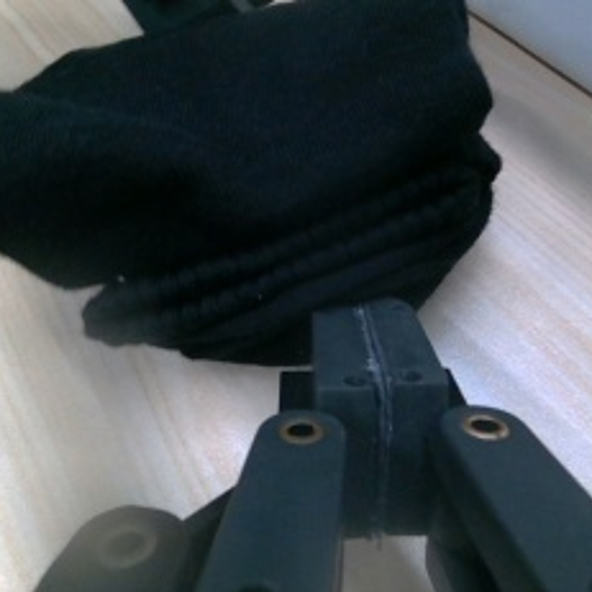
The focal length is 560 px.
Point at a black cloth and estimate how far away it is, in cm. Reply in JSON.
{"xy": [237, 167], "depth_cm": 8.9}
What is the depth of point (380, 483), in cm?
6.8
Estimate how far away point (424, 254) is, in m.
0.094
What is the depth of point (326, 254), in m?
0.088
